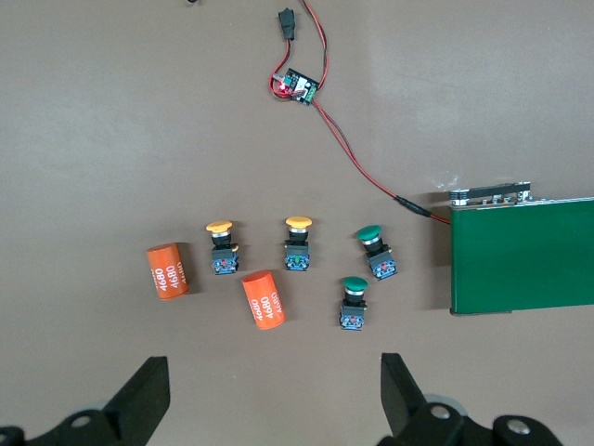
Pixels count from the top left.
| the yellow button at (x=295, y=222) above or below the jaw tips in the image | above |
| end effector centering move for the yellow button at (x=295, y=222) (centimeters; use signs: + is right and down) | (+0.3, -3.6) |
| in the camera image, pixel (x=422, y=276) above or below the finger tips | above |
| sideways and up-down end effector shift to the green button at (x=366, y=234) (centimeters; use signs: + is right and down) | (+10.8, -1.8) |
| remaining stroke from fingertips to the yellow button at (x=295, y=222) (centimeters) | 37.5 |
